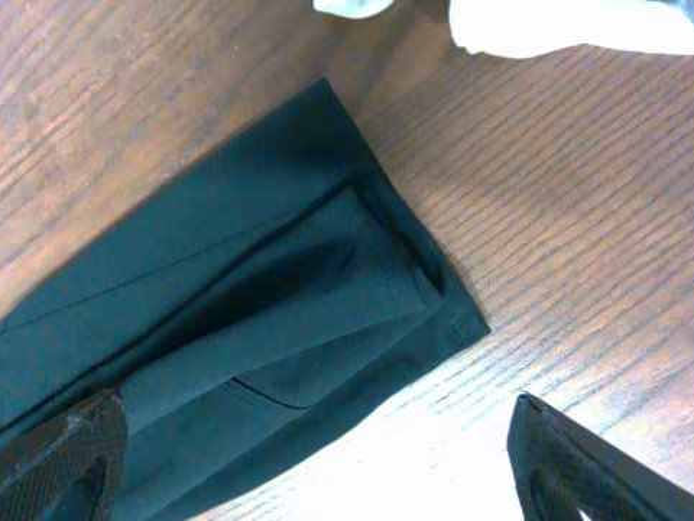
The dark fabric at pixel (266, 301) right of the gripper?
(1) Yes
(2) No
2
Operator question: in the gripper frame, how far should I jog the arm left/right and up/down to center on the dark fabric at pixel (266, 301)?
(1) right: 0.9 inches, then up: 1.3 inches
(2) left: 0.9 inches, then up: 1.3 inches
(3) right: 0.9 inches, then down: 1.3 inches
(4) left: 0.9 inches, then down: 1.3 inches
4
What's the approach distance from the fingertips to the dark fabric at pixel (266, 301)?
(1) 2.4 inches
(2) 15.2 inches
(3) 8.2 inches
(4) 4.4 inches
4
